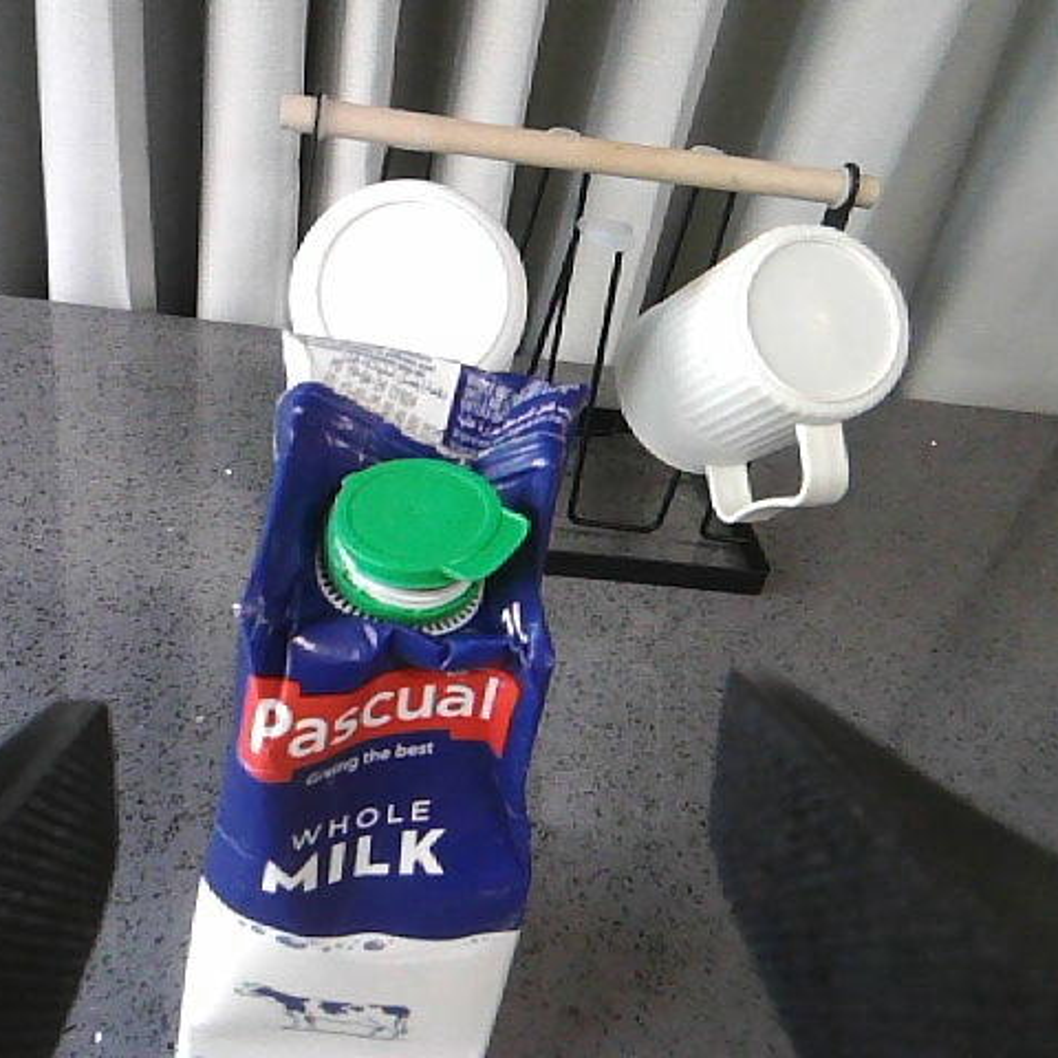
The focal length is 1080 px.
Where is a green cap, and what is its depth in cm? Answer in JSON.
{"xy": [422, 527], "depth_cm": 18.8}
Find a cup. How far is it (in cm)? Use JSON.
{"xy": [783, 342], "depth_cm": 39.1}
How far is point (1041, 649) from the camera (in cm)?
49.1
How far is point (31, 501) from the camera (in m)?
0.472
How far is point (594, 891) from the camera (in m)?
0.357
